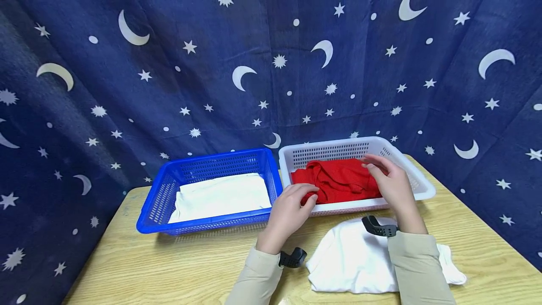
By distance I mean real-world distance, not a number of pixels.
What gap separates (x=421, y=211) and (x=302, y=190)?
36.4cm

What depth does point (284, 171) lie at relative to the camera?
0.561 meters

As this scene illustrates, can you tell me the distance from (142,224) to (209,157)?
26.9 cm

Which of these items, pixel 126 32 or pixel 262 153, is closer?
pixel 126 32

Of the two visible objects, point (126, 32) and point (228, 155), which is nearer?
point (126, 32)

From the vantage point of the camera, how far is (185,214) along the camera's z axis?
0.549 metres

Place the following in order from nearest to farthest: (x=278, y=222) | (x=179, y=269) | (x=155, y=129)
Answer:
(x=278, y=222), (x=179, y=269), (x=155, y=129)

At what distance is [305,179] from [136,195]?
57.9cm

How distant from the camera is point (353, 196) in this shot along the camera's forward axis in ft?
1.759

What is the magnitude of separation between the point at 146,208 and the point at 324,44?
62.2 cm

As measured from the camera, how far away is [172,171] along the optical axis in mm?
631

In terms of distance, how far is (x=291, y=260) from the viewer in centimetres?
37.5

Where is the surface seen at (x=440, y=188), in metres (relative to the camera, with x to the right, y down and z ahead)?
(0.511, 0.118, 0.592)

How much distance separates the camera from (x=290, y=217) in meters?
0.380

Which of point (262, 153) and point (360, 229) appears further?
point (262, 153)

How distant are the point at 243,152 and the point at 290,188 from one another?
10.50 inches

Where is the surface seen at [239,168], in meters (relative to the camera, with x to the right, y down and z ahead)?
(-0.102, 0.059, 0.678)

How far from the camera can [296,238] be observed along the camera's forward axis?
1.591 ft

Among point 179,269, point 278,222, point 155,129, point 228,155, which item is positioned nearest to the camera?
point 278,222

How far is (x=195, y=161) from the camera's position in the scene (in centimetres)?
64.6

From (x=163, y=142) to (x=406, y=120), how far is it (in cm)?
76.5

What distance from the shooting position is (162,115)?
542 millimetres

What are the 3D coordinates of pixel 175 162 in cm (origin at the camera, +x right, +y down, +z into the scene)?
(-29.8, 3.6, 63.2)
